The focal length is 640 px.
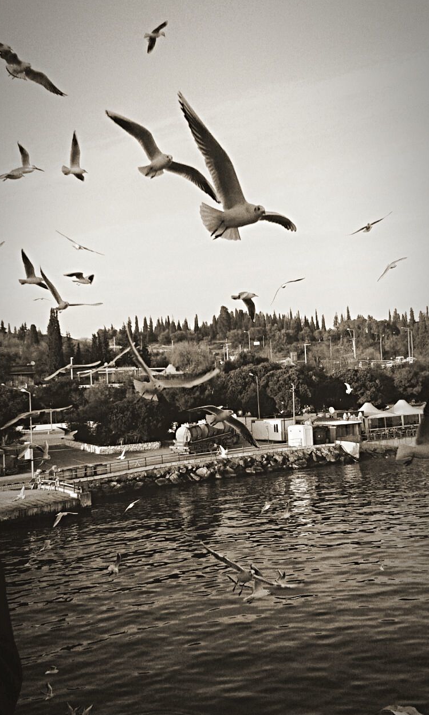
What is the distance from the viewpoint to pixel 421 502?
1468 centimetres

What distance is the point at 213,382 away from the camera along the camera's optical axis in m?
31.7

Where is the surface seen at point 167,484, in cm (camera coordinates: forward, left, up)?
(1962, 145, -391)

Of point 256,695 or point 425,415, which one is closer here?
point 425,415

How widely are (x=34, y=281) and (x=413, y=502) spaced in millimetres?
11769

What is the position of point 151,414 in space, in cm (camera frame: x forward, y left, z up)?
(2677, 265, -241)

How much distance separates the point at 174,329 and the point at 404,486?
178ft

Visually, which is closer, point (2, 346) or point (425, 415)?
point (425, 415)

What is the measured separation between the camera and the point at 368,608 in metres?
7.89

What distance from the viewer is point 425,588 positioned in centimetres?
849

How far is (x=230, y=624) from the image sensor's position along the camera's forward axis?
25.2 ft

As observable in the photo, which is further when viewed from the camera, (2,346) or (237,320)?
(237,320)

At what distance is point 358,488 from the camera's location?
17649 millimetres

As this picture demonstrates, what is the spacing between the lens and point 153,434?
1072 inches

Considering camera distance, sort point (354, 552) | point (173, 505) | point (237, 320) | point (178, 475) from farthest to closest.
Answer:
point (237, 320), point (178, 475), point (173, 505), point (354, 552)

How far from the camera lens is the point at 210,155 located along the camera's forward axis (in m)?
2.76

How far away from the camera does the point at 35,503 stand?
588 inches

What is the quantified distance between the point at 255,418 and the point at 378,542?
20.0 metres

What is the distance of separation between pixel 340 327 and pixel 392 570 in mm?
63945

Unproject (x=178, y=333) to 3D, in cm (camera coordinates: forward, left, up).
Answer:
(6305, 358, 238)

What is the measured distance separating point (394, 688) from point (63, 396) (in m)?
22.6

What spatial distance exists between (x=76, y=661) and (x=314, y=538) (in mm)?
5947

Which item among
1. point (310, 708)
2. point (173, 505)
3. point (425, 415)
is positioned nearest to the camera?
point (425, 415)
